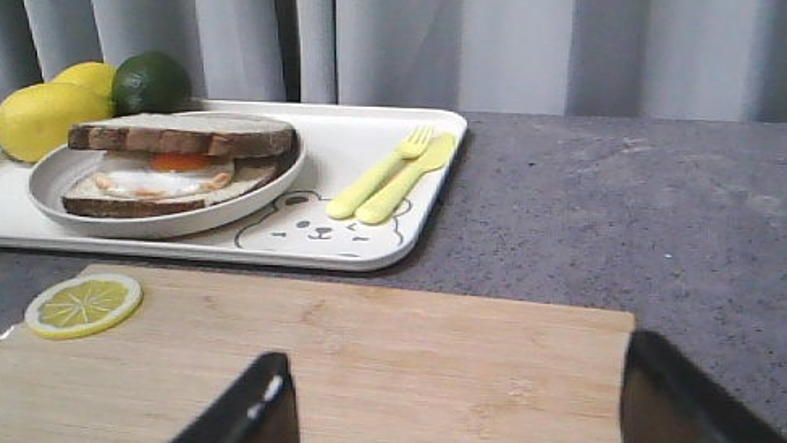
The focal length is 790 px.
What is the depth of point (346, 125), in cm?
72.0
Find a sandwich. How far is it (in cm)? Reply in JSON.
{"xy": [168, 162], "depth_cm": 58.2}
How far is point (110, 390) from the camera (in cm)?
38.1
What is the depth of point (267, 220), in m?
0.56
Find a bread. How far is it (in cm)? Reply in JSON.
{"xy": [236, 136], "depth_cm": 56.7}
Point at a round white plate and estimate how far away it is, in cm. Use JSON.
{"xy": [63, 165], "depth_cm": 61.8}
